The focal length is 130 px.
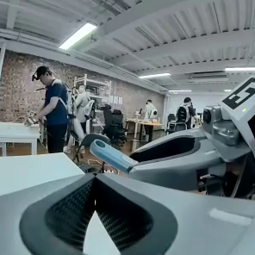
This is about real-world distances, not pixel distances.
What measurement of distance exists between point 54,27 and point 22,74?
57.48 inches

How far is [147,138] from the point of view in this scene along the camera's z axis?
5.186 metres

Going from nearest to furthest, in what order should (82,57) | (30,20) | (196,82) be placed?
(30,20), (82,57), (196,82)

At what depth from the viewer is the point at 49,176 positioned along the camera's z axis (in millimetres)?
546

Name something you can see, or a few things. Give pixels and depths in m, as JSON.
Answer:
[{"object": "knife", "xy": [107, 152], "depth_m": 0.157}]

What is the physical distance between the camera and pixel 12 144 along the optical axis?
88.83 inches

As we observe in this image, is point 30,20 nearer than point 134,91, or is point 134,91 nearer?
point 30,20

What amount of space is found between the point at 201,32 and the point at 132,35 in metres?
1.716

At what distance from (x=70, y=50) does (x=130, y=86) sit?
2.903 m

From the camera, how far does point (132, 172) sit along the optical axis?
145 mm

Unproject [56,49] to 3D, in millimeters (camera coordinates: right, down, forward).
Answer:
(-1846, -2119, 2770)

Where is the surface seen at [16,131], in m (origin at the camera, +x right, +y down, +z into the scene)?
(-1.232, 0.078, 1.124)

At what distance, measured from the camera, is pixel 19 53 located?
220.0 cm

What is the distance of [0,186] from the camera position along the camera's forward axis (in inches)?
13.74

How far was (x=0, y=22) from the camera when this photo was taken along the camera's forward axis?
1.476 metres

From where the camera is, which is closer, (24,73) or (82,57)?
(24,73)

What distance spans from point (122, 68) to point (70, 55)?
1.936 m

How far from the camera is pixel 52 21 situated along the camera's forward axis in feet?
6.447
